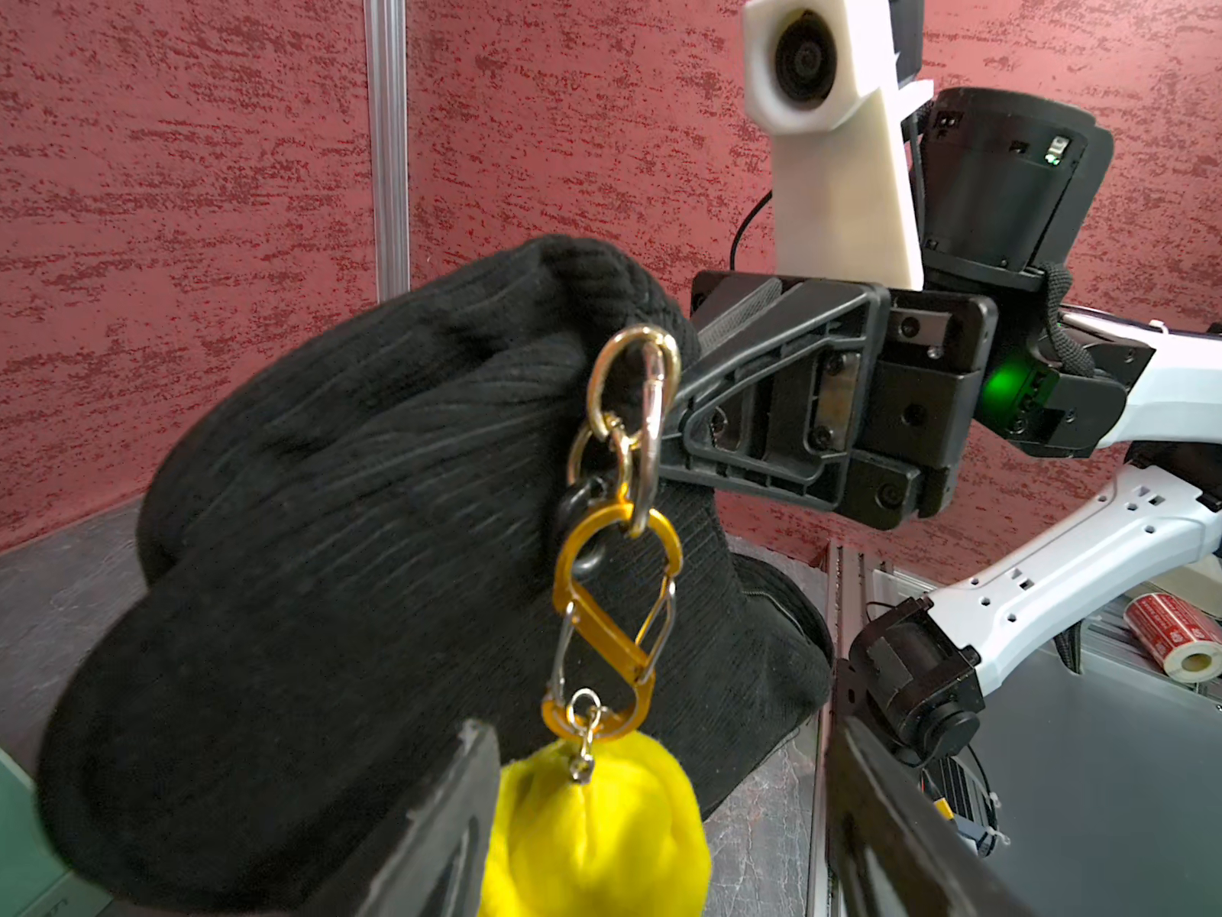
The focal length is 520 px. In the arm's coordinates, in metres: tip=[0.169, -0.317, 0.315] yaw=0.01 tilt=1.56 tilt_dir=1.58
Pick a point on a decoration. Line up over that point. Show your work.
Decoration: at (596, 827)
Where the gripper would land: (645, 795)
Gap right in the image ≈ -0.009 m
Gap up in the image ≈ -0.006 m
Image right, in the arm's axes = (cos(yaw), sin(yaw)) = (cos(0.01), sin(0.01)) = (1.000, 0.010)
Image up, in the arm's axes = (-sin(yaw), cos(yaw)) = (-0.010, 1.000)
Move = gap right * image right + gap up * image up = -0.009 * (1.000, 0.010) + (-0.006) * (-0.010, 1.000) = (-0.009, -0.006) m
New position = tip + move = (0.169, -0.317) + (-0.009, -0.006) = (0.160, -0.323) m
Length of the move = sqrt((-0.009)^2 + (-0.006)^2) = 0.011 m
Lined up already (within 0.02 m)? 0.011 < 0.02, so yes
